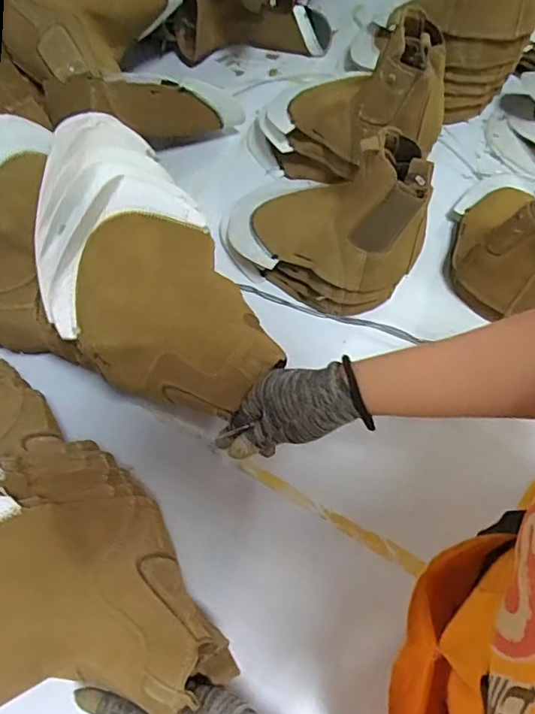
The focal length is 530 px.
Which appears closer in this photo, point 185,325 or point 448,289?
point 185,325

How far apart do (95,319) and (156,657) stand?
0.279 metres

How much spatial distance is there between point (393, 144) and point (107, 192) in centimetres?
30.1

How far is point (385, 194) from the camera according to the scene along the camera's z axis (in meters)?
0.539

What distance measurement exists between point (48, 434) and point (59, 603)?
0.544ft

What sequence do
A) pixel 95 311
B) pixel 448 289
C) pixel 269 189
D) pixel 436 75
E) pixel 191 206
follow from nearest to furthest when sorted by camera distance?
pixel 95 311 → pixel 191 206 → pixel 436 75 → pixel 448 289 → pixel 269 189

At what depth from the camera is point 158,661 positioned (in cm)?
37.8

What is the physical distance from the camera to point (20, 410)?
509mm

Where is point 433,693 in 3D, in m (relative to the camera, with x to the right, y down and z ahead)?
(0.117, 0.238, 0.375)

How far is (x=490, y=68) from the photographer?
2.486ft

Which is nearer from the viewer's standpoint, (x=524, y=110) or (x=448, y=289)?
(x=448, y=289)

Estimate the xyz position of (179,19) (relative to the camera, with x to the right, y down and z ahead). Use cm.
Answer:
(-14.5, -55.2, 86.7)

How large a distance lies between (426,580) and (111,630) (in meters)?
0.240

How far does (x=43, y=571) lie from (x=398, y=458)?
14.88 inches

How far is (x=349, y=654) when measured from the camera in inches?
20.42

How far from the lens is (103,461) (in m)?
0.482

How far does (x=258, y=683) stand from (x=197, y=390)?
284 millimetres

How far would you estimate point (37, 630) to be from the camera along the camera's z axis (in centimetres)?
39.6

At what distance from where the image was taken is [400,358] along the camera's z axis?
0.412 m

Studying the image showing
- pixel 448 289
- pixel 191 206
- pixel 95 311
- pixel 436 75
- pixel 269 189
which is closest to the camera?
pixel 95 311

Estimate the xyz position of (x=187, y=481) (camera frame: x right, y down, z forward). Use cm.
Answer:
(-8.8, 13.6, 57.9)

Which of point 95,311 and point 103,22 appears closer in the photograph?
point 95,311

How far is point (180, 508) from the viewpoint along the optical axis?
1.869 ft
